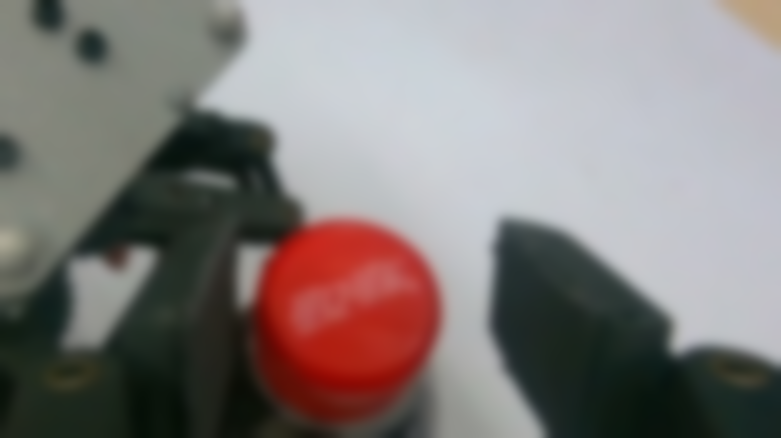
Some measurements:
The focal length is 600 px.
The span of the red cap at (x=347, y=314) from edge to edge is 27 millimetres.
